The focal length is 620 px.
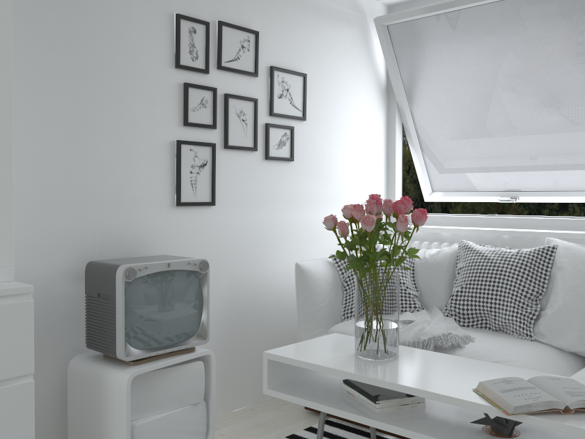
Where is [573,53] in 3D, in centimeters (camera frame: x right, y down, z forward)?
(151, -89, 336)

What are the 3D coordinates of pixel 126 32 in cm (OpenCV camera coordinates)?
(-72, -81, 263)

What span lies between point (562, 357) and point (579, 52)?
1.66m

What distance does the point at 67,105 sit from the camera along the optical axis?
2.44 meters

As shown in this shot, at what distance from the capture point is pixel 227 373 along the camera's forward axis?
3134 millimetres

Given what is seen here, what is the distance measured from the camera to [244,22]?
3157 millimetres

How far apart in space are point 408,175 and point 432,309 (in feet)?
19.2

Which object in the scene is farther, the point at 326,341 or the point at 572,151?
the point at 572,151

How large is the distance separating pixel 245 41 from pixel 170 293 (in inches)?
56.9

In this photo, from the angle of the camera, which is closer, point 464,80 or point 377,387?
point 377,387

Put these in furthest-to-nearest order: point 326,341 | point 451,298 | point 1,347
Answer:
point 451,298
point 326,341
point 1,347

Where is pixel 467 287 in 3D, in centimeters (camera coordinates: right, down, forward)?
(88, 34, 312)

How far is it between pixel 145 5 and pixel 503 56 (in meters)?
2.07

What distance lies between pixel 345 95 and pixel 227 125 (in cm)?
104

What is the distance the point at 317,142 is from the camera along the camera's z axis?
3.63 meters

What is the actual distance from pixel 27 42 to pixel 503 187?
2.99 metres

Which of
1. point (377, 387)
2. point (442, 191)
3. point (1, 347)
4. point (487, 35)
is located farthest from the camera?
point (442, 191)

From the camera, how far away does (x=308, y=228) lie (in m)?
3.59

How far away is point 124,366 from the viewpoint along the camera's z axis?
2.25 meters

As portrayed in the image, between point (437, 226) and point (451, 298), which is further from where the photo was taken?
point (437, 226)

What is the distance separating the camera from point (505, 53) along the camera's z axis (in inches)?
141

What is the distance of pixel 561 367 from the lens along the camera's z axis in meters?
2.59

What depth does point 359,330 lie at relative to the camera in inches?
88.8
